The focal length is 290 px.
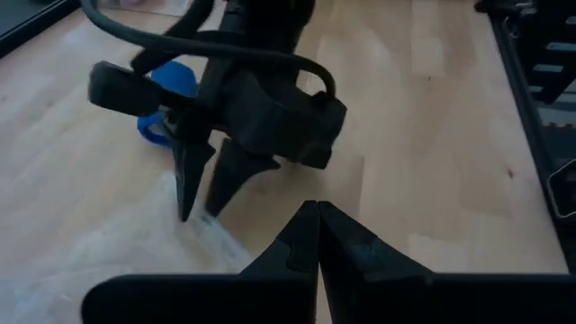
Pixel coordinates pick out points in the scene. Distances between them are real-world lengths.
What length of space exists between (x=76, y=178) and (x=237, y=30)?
228 millimetres

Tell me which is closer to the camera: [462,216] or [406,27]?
[462,216]

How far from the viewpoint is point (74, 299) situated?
22.2cm

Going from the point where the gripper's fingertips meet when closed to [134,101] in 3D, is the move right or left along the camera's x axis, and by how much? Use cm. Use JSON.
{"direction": "left", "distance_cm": 10.3}

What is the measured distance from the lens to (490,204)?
26.5 cm

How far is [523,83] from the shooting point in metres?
0.363

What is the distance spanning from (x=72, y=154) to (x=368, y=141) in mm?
319

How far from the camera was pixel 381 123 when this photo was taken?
0.330m

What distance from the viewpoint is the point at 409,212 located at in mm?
262

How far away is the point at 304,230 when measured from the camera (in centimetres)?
7.8

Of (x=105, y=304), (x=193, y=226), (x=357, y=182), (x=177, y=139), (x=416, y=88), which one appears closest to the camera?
(x=105, y=304)

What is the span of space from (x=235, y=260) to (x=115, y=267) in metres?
0.098

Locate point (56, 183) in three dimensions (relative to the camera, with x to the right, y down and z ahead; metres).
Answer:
(-0.234, 0.019, 0.289)

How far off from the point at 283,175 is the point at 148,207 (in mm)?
129

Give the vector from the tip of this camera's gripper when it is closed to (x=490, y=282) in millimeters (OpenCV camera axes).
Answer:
(15, -5, -74)

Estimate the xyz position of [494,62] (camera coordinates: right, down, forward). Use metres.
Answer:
(0.282, -0.141, 0.397)

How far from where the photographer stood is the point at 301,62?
0.674ft

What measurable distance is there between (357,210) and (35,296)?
26.9 cm

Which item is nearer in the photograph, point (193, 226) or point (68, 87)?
point (193, 226)

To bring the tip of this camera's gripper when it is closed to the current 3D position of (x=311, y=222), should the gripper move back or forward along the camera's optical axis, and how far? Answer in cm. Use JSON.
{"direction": "back", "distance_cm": 2.5}

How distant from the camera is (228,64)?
7.79 inches

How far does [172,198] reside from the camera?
275 mm

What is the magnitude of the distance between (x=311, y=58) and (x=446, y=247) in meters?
0.293

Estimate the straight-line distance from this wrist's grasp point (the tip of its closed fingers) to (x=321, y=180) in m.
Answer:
0.176

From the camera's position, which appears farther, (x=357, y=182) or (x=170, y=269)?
(x=357, y=182)

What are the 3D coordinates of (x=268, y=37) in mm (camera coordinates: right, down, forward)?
(-15, -87, 198)

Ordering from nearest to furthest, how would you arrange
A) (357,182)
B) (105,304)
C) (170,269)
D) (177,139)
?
(105,304)
(177,139)
(170,269)
(357,182)
